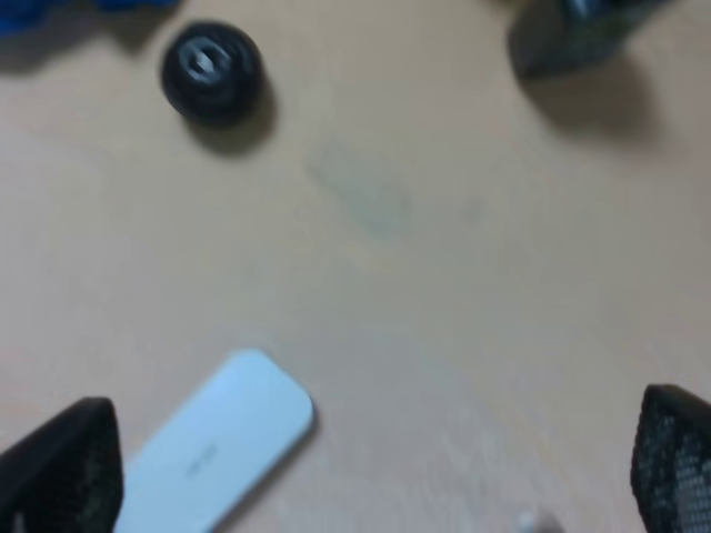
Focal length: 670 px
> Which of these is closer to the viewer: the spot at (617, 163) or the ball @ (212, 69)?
ball @ (212, 69)
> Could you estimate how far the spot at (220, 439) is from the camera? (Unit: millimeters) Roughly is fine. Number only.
390
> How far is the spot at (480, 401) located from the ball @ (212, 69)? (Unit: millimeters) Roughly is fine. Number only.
250
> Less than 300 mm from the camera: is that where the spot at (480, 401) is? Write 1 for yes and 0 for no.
0
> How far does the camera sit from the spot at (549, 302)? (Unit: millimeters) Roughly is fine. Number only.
420
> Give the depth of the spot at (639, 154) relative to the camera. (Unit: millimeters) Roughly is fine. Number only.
427
